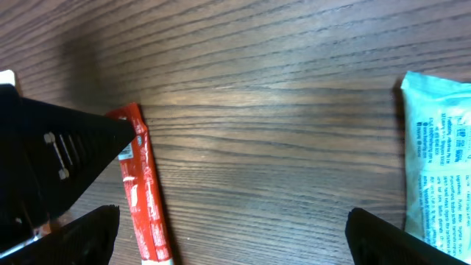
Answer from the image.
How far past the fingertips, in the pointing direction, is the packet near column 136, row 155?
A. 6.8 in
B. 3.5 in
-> B
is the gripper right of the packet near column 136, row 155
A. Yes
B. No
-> A
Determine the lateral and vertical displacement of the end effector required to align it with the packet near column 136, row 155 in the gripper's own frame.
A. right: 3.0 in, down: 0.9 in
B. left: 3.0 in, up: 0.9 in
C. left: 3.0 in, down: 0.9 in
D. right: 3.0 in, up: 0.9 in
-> C
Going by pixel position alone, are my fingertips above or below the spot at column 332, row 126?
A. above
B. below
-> B
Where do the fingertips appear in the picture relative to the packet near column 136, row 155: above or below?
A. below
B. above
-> A
